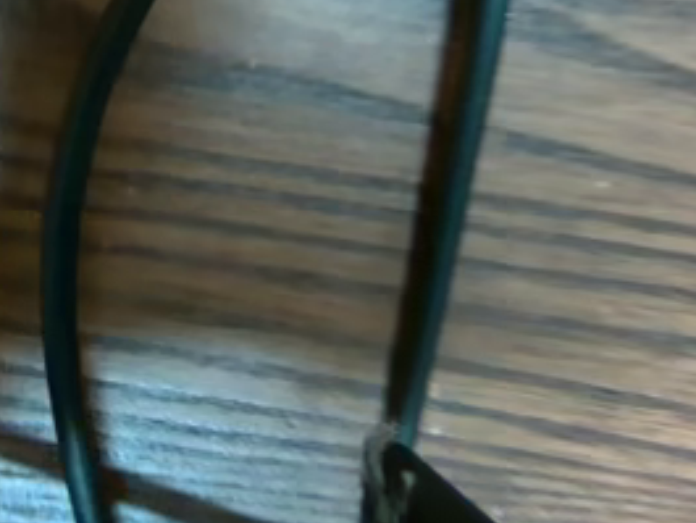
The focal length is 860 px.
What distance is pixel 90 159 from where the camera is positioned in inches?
3.76

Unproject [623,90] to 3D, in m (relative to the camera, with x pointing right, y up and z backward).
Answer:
(0.032, 0.021, -0.109)

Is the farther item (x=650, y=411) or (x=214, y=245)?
(x=650, y=411)

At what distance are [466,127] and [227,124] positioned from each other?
0.028 meters

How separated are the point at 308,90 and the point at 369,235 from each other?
0.019 m

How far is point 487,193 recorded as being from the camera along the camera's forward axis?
0.357 ft

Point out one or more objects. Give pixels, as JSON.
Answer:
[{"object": "looped cable", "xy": [61, 232]}]

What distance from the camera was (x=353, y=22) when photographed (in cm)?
9.8

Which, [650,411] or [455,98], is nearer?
[455,98]

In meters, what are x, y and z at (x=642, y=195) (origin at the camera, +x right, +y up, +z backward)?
(0.035, 0.008, -0.114)

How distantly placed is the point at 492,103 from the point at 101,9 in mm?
47

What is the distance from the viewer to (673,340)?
122 mm

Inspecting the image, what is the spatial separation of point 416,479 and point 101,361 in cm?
4.2

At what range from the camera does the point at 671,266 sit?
0.387 ft

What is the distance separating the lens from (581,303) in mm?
117

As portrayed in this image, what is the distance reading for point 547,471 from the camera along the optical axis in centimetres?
12.4

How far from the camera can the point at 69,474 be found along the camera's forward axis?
10.7 cm
